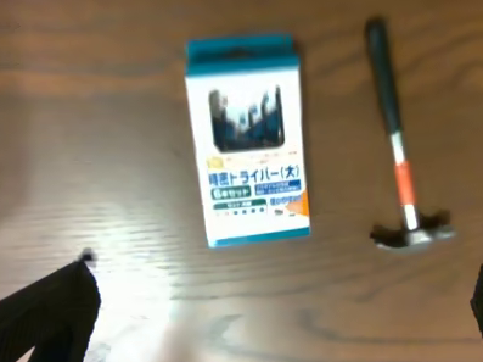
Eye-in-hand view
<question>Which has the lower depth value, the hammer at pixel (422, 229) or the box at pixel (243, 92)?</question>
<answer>The box, it seems.</answer>
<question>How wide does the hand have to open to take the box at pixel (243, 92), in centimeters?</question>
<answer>My estimate is 7.5 cm.</answer>
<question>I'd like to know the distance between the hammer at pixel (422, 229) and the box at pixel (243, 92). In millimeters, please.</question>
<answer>Around 188 mm.</answer>
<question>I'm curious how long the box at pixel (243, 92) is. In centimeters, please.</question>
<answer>Roughly 14.9 cm.</answer>
